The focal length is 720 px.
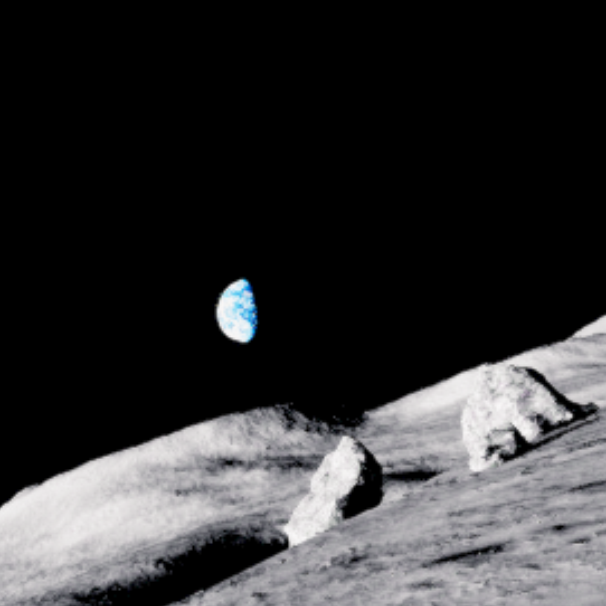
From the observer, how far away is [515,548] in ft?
28.2

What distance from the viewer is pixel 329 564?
47.6 feet

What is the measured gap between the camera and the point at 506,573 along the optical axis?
24.5ft

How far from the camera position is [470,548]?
32.3ft

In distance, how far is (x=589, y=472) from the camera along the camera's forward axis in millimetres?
12657

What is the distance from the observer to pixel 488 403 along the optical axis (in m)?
42.8

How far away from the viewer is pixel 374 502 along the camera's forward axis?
140 ft

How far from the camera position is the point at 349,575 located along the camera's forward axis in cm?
1185

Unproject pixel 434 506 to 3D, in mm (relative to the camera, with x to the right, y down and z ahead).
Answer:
(3358, 5233, 17279)

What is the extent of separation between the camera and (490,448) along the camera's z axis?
23963 mm
